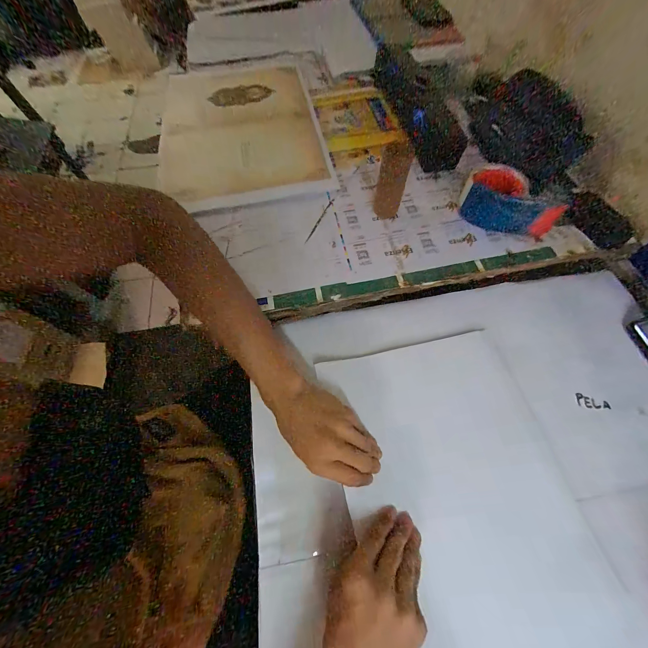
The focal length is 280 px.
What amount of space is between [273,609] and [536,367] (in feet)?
1.425

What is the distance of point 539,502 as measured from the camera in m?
0.336

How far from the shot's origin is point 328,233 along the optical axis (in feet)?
1.472

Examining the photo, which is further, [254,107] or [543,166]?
[254,107]

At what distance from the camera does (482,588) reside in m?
0.306

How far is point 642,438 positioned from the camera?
34.8 centimetres

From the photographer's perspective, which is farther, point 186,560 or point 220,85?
point 220,85

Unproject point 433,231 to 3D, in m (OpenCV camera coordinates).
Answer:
(0.175, -0.148, 0.449)

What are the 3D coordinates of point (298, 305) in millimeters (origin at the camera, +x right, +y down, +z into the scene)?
(-37, -26, 400)

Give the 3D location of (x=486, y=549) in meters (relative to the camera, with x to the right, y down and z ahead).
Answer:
(0.189, 0.263, 0.327)

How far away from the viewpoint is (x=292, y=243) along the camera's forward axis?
0.450 meters

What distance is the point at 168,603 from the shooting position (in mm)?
373

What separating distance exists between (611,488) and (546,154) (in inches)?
20.46

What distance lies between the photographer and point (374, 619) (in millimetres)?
223

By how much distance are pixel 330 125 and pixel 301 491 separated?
66.4 centimetres

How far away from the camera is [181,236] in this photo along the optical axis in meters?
0.306

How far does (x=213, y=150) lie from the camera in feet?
2.073

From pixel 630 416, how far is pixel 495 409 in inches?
6.20

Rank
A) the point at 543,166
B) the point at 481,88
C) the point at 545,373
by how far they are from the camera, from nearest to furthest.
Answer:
the point at 545,373, the point at 543,166, the point at 481,88

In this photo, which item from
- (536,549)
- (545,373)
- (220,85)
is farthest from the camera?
(220,85)

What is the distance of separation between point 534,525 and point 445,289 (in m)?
0.314

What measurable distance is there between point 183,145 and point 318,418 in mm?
653
